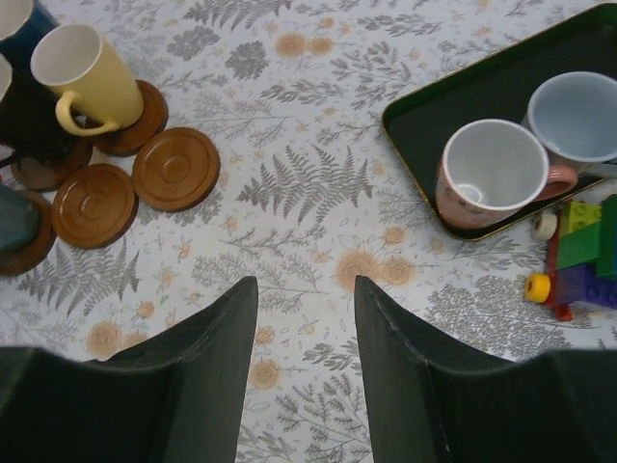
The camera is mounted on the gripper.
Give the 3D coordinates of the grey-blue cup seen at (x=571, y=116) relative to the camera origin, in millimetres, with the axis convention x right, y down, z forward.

(242, -110, 345)

